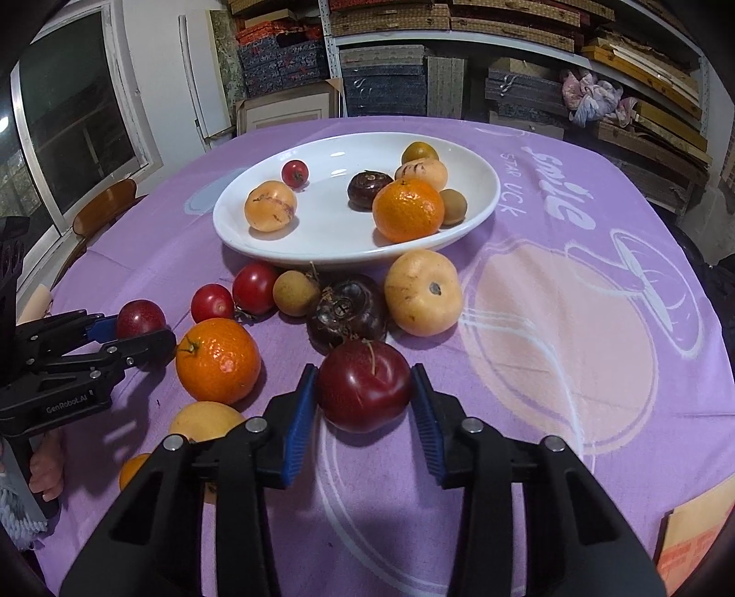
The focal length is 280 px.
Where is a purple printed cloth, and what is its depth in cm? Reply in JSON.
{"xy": [585, 334], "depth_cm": 13.7}
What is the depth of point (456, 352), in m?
0.145
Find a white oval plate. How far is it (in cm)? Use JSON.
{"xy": [325, 235], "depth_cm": 21.5}
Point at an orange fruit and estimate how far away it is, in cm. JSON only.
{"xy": [218, 357], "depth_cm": 11.8}
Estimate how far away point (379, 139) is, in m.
0.309
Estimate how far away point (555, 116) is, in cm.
79.2
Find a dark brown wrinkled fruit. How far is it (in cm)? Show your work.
Location: (350, 309)
Opposite edges: (307, 321), (385, 303)
Size in pixels = sqrt((385 - 307)**2 + (321 - 303)**2) = 80 px
Physical size ~ 4.3 cm
Depth = focal length * physical size / size in pixels = 280 * 4.3 / 80 = 15.1 cm
